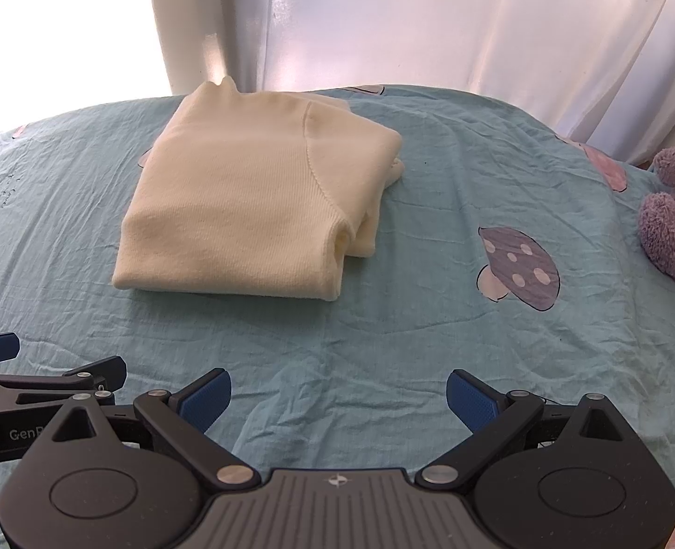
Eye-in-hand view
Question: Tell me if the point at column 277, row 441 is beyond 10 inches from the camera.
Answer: no

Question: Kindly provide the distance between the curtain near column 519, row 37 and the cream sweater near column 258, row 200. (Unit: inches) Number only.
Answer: 18

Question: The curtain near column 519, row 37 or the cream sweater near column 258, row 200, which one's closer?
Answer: cream sweater

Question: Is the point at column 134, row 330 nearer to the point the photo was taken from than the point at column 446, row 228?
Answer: yes

